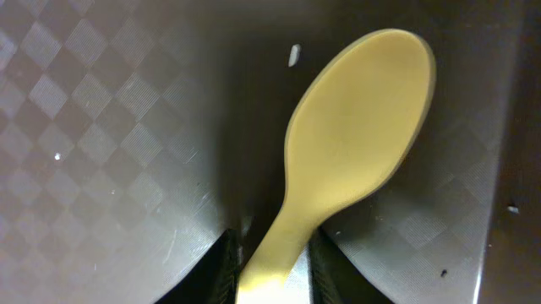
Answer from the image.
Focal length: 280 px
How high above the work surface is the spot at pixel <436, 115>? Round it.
~0.00 m

